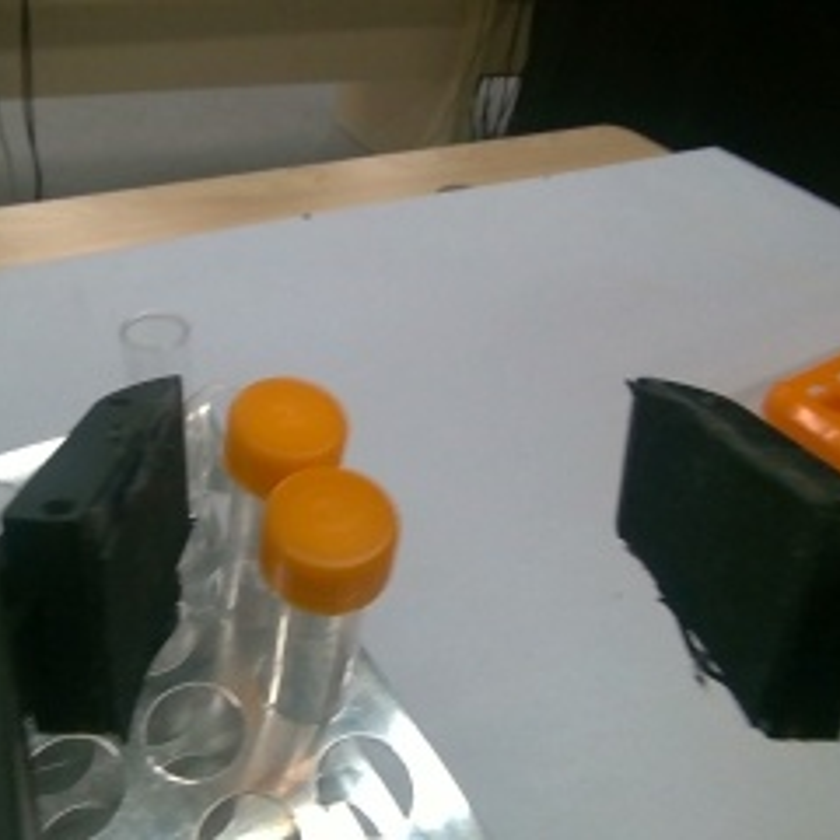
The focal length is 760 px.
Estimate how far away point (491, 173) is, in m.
0.585
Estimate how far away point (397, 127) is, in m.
2.106
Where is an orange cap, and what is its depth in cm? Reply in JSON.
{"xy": [330, 530], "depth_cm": 11.1}
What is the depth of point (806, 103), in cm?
115.5
